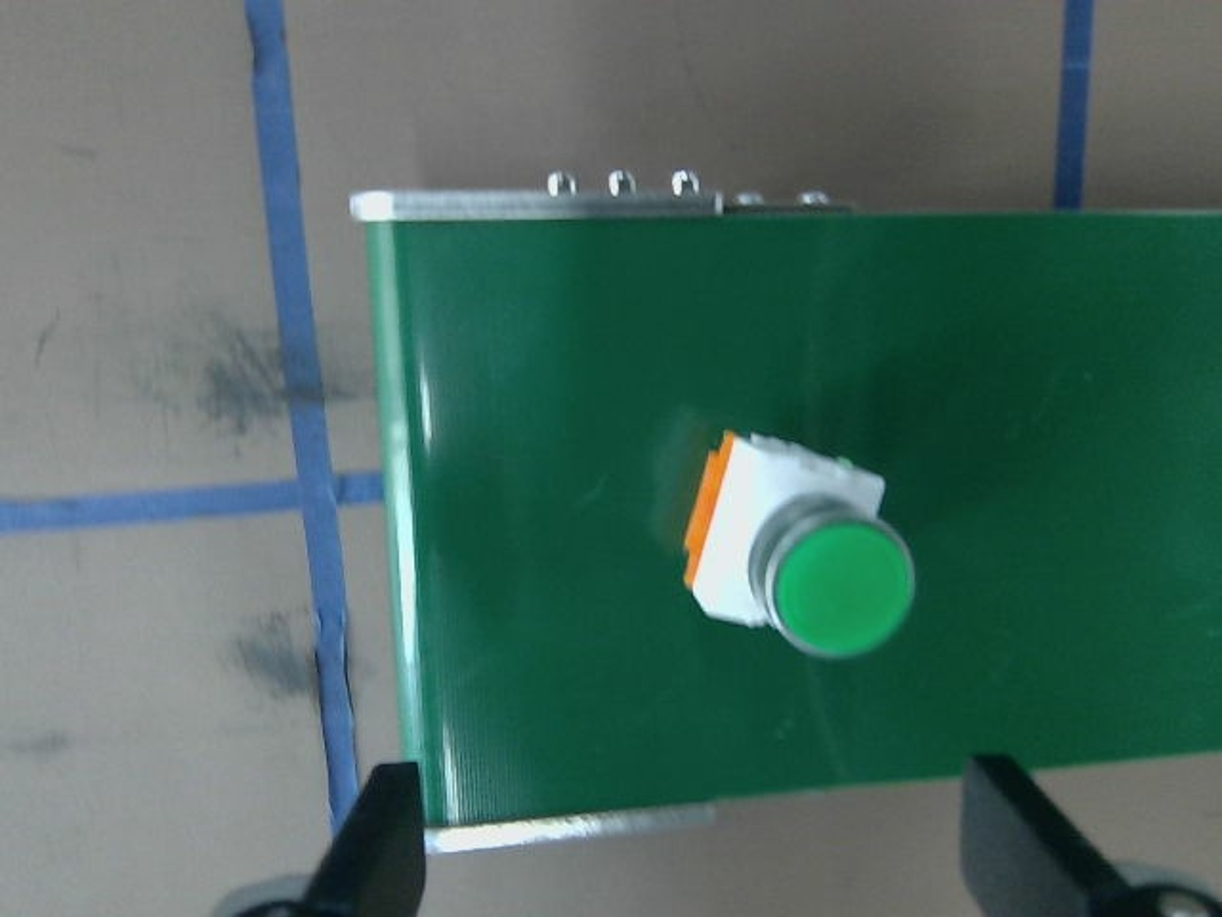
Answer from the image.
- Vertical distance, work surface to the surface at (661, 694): 73 millimetres
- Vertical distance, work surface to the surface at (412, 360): 71 millimetres
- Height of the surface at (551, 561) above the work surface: 72 millimetres
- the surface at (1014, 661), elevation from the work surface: 73 millimetres
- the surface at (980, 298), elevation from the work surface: 70 millimetres
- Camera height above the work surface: 272 millimetres
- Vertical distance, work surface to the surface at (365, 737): 0 millimetres
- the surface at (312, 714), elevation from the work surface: 0 millimetres
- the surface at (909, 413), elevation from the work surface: 71 millimetres
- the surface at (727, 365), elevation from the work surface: 71 millimetres
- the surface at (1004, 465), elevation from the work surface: 71 millimetres
